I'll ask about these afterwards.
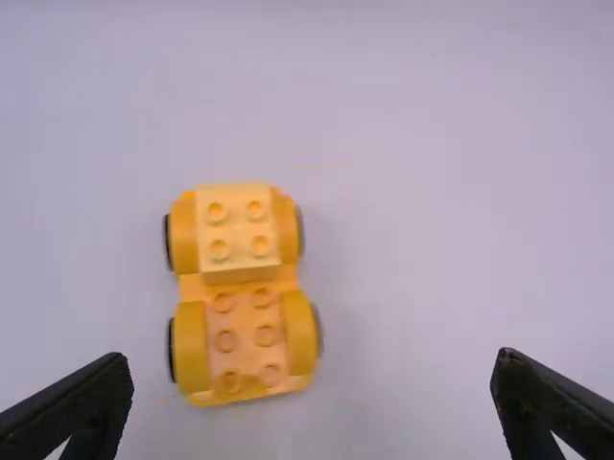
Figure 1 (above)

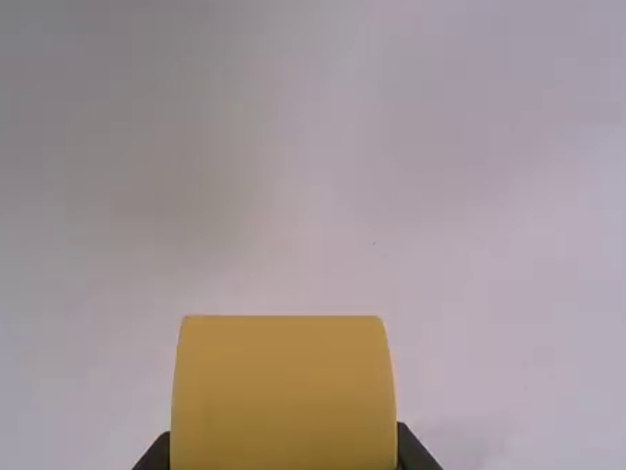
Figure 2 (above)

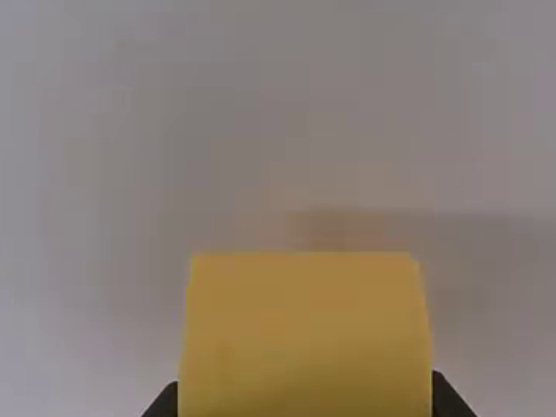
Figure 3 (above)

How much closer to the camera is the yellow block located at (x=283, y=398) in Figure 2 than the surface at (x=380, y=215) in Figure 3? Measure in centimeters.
3.0cm.
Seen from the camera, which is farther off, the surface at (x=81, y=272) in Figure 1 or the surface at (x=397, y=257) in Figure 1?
The surface at (x=397, y=257) in Figure 1.
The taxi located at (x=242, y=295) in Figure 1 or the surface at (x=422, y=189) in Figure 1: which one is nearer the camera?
The taxi located at (x=242, y=295) in Figure 1.
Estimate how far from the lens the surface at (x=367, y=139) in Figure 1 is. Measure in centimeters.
Around 22.5cm.
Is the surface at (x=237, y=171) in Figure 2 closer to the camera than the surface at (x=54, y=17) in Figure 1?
Yes.
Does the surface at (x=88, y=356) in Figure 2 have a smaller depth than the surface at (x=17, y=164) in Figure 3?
No.
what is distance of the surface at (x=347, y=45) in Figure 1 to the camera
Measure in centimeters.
Around 25.5cm.
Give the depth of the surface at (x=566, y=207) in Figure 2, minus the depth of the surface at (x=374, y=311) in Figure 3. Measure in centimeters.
9.7cm.
